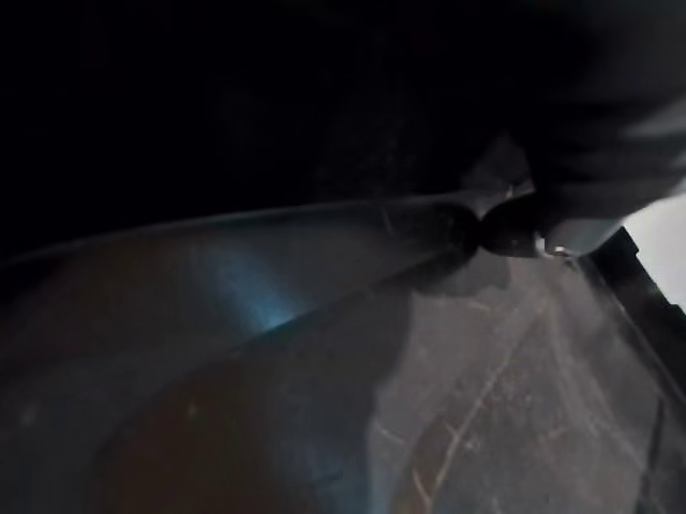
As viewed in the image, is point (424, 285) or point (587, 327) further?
point (587, 327)

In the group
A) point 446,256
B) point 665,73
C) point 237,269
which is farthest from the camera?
point 446,256

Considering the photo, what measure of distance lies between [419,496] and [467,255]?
0.222 feet

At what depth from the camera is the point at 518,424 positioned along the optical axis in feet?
0.311

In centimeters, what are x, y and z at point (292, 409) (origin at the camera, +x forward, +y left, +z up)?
(6.5, 1.2, -2.9)

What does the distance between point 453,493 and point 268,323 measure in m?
0.060

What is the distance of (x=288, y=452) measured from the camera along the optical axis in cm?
6.2

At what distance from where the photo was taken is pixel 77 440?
0.159ft

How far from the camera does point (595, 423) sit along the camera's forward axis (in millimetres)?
116

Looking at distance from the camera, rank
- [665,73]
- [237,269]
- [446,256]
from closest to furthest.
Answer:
[665,73] < [237,269] < [446,256]

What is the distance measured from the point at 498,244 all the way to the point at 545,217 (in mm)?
19

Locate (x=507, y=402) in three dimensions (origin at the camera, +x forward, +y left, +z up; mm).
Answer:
(95, -46, -40)

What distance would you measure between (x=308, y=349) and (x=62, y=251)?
4.7 centimetres

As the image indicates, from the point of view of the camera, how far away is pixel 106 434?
51 millimetres

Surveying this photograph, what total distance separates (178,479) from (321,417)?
26mm

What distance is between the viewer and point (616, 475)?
11.1 centimetres

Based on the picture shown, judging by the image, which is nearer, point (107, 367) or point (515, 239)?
point (107, 367)

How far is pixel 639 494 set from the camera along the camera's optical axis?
0.113 metres

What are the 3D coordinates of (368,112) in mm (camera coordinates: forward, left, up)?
(73, -3, 35)

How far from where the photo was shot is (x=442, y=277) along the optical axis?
0.096m

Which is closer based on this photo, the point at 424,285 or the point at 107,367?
the point at 107,367

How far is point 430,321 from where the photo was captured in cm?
9.0
